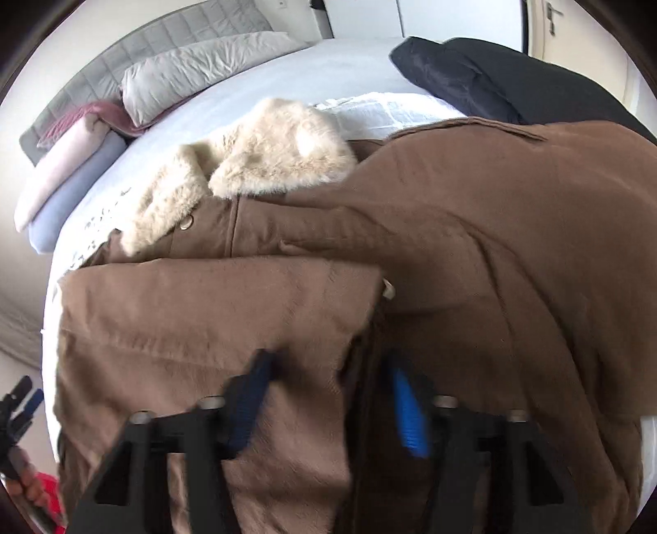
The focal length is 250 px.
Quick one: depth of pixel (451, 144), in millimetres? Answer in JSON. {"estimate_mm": 150}
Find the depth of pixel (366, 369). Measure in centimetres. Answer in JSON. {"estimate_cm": 10.9}
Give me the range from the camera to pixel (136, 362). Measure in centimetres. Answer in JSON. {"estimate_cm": 13.5}
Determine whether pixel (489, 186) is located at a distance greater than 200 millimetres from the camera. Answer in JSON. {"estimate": false}
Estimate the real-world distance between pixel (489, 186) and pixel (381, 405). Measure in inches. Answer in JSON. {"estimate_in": 5.9}
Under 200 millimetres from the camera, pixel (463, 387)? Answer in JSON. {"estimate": true}
